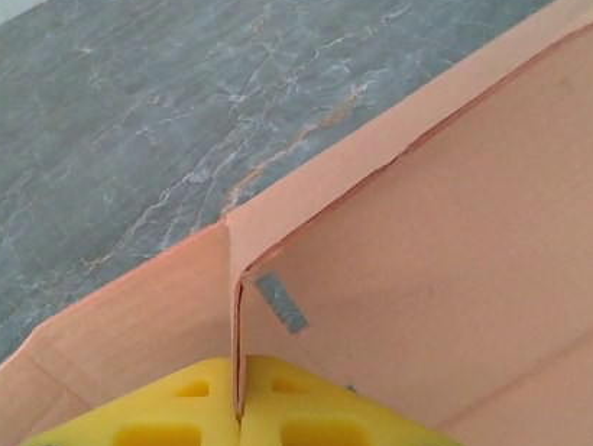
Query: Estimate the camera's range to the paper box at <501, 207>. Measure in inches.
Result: Looks like 4.9 in.
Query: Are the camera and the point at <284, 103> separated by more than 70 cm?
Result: no
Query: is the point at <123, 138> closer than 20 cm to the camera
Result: no
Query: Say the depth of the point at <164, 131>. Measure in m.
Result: About 0.283 m.
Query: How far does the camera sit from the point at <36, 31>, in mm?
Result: Depth: 397 mm.
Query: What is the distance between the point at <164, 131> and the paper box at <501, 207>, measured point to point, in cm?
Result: That's roughly 19.7 cm.
